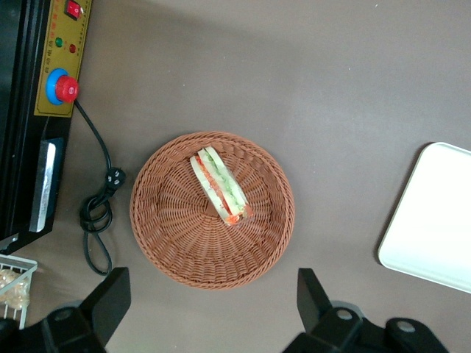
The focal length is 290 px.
(1) pos of the sandwich relative to cam, x right, y down, z forward, in centimetres
Solution: (-2.7, 0.9, 46.0)
